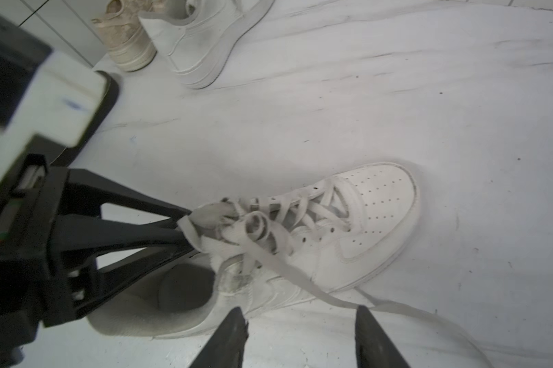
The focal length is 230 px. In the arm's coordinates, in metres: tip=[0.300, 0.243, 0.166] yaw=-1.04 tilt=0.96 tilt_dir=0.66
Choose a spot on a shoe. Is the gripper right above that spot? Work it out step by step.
Shoe: pixel (209, 15)
Spot straight below the gripper: (326, 319)
Offset right in the picture: about -0.153 m
Offset up in the picture: about 0.382 m
Picture right, in the arm's axes = (cos(yaw), sin(yaw)) = (cos(-1.04), sin(-1.04)) = (0.506, -0.862)
Picture up, in the arm's axes = (-sin(yaw), cos(yaw)) = (0.862, 0.506)
Move = offset right * picture right + offset up * picture up = -0.153 * (0.506, -0.862) + 0.382 * (0.862, 0.506) = (0.252, 0.325) m
Target = tip + move = (0.300, 0.243) + (0.252, 0.325) = (0.552, 0.568) m
Length of the move = sqrt(0.252^2 + 0.325^2) = 0.411 m
Lined up (within 0.02 m)? 0.411 >= 0.02, so no
